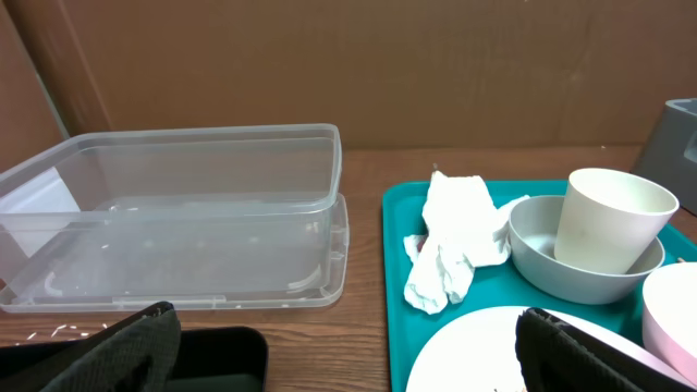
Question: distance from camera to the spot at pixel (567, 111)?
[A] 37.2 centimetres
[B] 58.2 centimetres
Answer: B

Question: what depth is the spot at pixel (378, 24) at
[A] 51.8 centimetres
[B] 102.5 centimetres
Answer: A

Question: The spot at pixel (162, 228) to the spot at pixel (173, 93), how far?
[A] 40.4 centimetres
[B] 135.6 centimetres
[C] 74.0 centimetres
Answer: A

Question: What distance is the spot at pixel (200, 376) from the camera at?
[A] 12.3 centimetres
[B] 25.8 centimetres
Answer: B

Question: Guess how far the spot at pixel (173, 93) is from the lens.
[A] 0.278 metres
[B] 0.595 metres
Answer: B

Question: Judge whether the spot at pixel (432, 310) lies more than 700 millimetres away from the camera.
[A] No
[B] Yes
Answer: A

